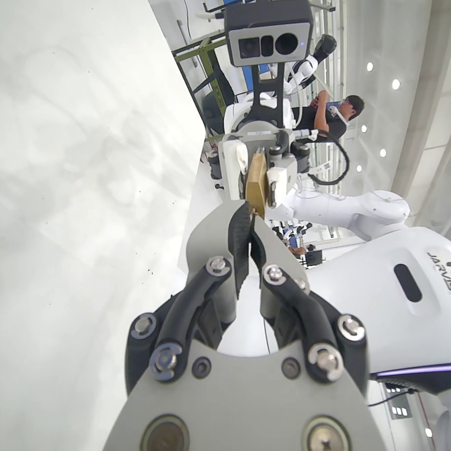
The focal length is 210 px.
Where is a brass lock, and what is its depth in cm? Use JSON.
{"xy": [256, 181], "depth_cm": 12.4}
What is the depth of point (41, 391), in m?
0.156
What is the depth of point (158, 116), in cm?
42.7
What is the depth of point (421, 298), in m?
0.326
